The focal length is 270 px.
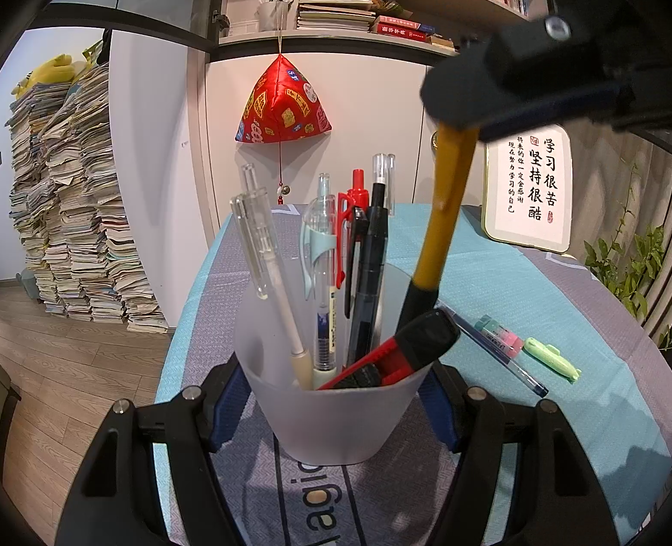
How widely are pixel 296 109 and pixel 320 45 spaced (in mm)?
231

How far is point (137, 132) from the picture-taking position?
409 millimetres

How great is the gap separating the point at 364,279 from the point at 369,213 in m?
0.025

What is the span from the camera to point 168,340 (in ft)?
2.570

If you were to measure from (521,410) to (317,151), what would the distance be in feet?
2.018

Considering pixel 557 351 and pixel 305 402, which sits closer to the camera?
pixel 305 402

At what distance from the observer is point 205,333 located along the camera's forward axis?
19.3cm

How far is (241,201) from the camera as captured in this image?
0.288ft

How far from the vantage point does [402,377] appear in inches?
3.06

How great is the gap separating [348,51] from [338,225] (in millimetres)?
591

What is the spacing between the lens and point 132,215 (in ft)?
1.711

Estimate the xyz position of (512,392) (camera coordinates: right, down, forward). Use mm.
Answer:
(133, 90, 152)

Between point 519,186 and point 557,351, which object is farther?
point 519,186

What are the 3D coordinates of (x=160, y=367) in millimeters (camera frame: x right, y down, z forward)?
(-579, 312, 689)

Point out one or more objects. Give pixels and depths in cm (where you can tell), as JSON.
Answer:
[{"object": "pale blue clip pen", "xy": [321, 267], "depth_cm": 10.7}, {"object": "green highlighter", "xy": [551, 364], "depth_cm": 16.1}, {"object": "framed calligraphy sign", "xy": [531, 189], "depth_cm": 32.8}, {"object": "clear pen", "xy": [267, 267]}, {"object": "frosted pen cup", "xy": [332, 418], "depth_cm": 7.9}, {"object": "yellow pen", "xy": [445, 215], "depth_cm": 7.0}]

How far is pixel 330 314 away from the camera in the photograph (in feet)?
0.355

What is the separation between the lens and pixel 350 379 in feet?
0.286

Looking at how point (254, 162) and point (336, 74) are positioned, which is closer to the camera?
point (336, 74)
